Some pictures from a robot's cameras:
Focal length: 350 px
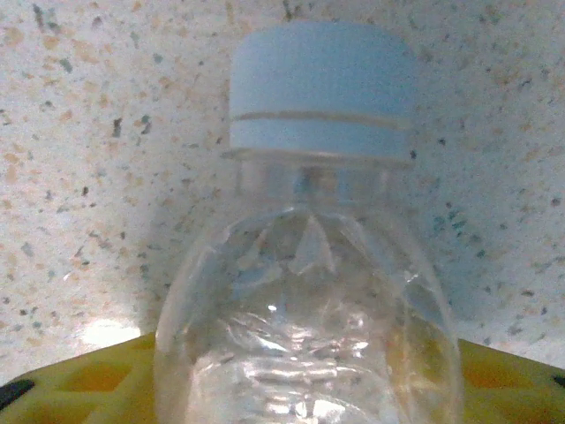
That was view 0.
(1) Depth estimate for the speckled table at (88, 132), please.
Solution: Around 7.9 cm.
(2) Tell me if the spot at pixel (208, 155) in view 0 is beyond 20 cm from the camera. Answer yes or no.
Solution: No.
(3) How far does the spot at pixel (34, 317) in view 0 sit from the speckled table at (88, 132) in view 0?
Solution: It comes to 5.3 cm.
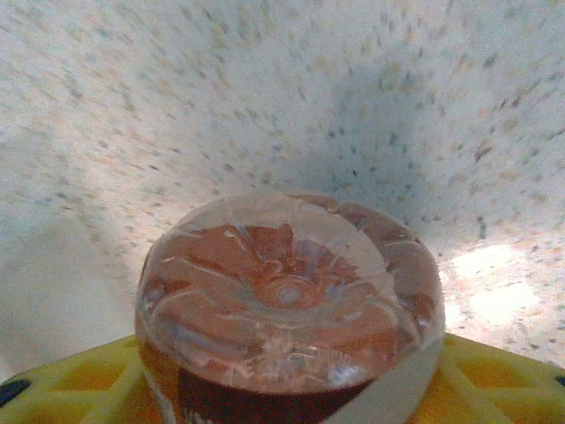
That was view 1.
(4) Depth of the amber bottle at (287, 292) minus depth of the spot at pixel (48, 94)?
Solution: Looks like -5.8 cm.
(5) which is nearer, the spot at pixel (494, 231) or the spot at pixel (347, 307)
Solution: the spot at pixel (347, 307)
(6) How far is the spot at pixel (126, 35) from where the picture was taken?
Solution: 11.8 cm.
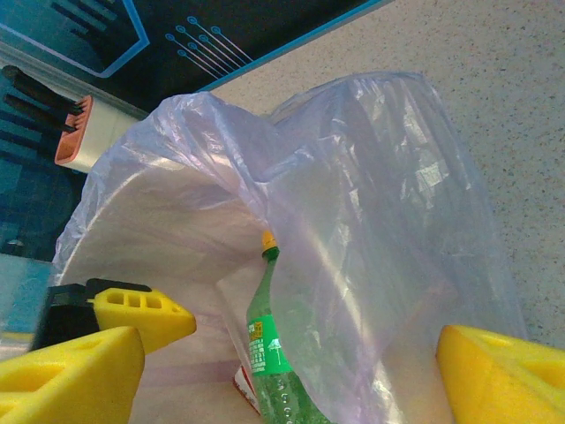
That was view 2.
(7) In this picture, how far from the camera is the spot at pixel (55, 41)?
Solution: I'd say 70.9 cm.
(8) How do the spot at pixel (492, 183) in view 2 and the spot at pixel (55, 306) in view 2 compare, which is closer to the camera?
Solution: Closer: the spot at pixel (55, 306) in view 2
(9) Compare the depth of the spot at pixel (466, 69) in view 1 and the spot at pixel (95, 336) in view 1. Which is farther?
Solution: The more distant is the spot at pixel (95, 336) in view 1.
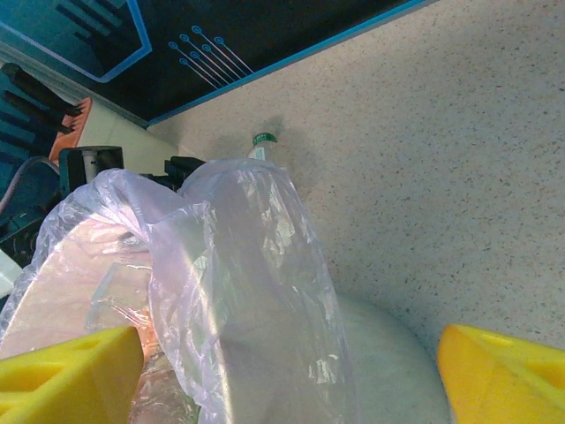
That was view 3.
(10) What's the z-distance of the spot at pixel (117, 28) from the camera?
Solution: Looks like 64.7 cm.
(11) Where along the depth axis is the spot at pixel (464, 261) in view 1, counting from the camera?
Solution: Depth: 11.4 cm.
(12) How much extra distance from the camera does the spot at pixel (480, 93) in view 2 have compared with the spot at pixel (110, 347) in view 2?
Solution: The spot at pixel (480, 93) in view 2 sits 29.5 cm further back.
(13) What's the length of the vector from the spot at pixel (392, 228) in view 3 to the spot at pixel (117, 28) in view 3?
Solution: The distance is about 62.3 cm.
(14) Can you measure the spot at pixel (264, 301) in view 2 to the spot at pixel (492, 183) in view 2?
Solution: The distance is about 27.3 cm.
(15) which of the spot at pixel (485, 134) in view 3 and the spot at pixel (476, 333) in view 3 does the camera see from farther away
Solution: The more distant is the spot at pixel (485, 134) in view 3.
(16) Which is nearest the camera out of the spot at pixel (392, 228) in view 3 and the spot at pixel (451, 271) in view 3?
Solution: The spot at pixel (451, 271) in view 3 is the nearer one.
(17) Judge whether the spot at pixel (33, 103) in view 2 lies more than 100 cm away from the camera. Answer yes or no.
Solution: No.
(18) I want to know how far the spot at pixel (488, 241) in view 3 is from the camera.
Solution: About 34.2 cm.
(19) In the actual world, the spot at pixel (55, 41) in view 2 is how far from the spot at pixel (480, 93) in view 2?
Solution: Straight line: 79.9 cm.
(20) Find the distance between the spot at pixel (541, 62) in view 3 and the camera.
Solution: Estimated at 36.1 cm.
